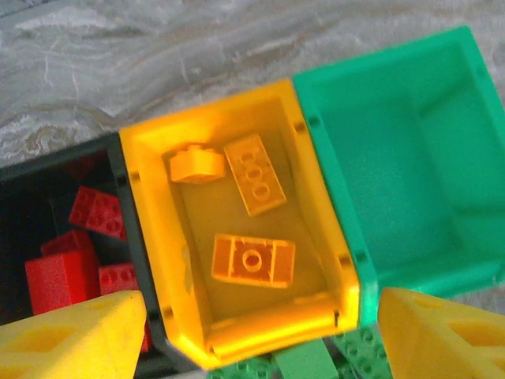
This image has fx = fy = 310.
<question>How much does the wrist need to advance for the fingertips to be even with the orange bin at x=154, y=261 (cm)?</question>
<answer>8.7 centimetres</answer>
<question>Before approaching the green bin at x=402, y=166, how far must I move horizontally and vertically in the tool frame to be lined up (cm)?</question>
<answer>Right: 12.4 centimetres, then down: 2.5 centimetres</answer>
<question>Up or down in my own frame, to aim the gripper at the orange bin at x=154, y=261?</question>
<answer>Down</answer>
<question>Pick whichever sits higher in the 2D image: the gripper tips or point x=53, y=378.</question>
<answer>The gripper tips</answer>
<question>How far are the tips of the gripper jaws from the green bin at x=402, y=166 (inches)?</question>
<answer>8.7 inches</answer>
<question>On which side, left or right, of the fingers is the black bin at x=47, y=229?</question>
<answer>Left</answer>
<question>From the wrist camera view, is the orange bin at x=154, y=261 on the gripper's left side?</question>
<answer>Yep</answer>
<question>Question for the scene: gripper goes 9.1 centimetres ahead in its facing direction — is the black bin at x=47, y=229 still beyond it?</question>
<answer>Yep</answer>
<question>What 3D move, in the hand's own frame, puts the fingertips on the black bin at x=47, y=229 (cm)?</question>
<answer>Left: 18.7 centimetres, then down: 7.6 centimetres, then forward: 15.8 centimetres</answer>
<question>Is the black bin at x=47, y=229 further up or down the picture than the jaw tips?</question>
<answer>Up</answer>
